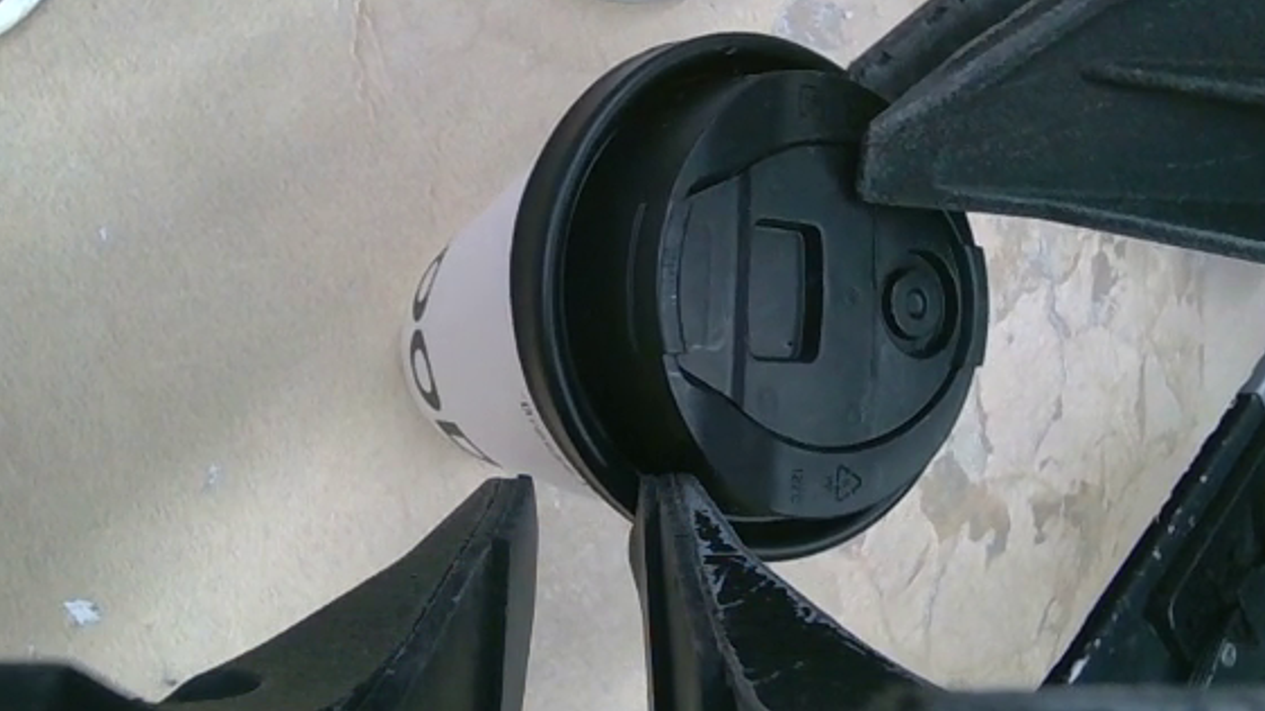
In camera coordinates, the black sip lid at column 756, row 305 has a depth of 14.7 centimeters.
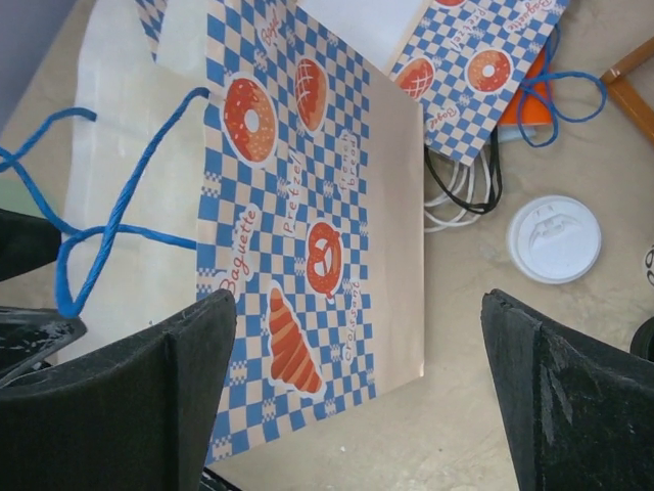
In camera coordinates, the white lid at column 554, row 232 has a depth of 44.2 centimeters.
